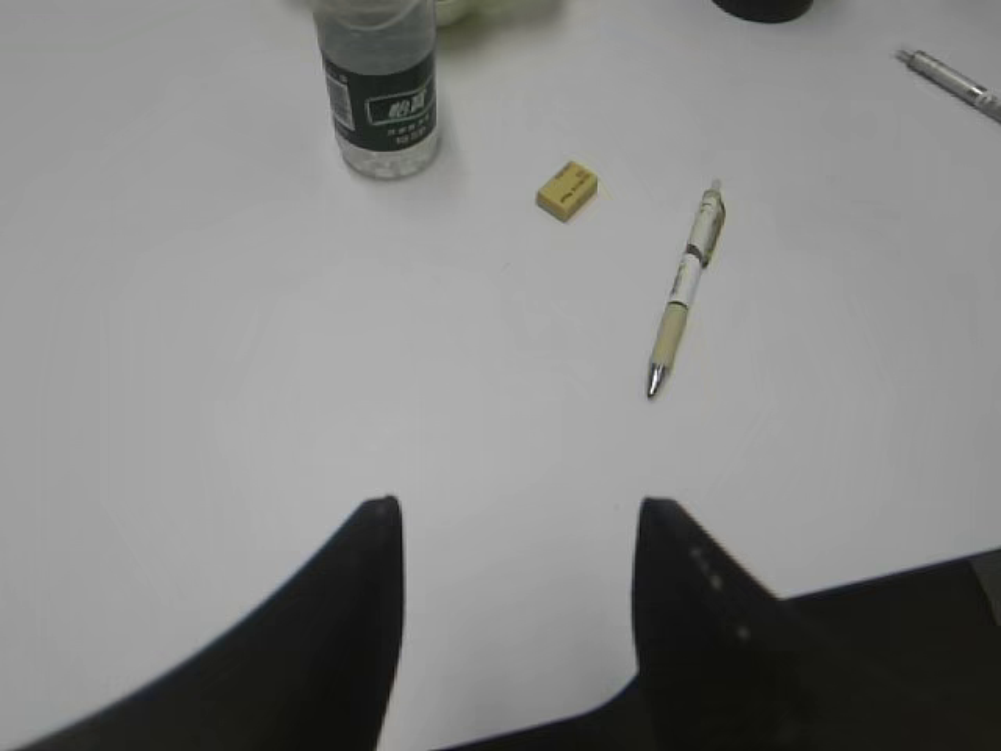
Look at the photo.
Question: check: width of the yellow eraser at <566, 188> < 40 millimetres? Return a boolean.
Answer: True

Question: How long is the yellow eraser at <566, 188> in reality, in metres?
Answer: 0.035 metres

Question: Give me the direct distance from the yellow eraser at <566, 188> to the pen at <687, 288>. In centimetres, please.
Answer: 8.9 centimetres

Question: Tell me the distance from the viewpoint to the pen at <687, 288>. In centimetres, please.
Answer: 40.3 centimetres

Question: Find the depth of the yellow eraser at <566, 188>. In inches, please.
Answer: 17.0 inches

